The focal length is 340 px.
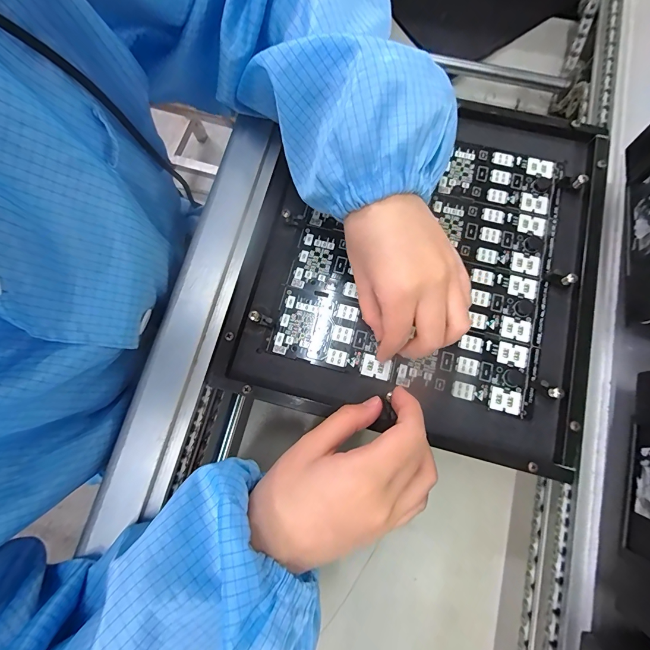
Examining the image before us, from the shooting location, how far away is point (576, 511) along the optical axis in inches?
9.46

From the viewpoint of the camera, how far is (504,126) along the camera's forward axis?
0.310m

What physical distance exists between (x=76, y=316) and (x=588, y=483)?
35.4cm

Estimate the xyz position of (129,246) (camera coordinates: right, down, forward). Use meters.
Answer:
(-0.124, -0.050, 0.217)

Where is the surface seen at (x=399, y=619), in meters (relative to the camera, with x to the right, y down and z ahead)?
(0.070, 0.275, 0.317)

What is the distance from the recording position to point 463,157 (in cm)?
30.4

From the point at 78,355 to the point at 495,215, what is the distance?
322mm

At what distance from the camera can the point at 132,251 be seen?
218 mm

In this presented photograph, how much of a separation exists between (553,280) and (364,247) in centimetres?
17.3

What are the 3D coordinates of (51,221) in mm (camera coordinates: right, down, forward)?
(-149, -57, 186)

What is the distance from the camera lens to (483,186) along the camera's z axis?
296 millimetres

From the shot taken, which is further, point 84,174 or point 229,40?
point 229,40

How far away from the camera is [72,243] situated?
0.643ft

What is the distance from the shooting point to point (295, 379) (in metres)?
0.265

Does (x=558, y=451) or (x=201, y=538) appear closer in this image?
(x=201, y=538)

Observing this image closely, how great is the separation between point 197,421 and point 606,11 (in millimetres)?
570

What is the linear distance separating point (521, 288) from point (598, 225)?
0.283 feet

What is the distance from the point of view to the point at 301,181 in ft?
0.794

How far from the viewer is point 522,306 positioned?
270 mm

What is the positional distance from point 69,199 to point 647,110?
1.485 ft

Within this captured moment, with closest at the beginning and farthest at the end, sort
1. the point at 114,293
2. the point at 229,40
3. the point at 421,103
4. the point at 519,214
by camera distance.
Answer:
1. the point at 421,103
2. the point at 114,293
3. the point at 229,40
4. the point at 519,214

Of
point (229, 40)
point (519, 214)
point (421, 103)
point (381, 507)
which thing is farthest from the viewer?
point (519, 214)

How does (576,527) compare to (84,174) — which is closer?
(84,174)
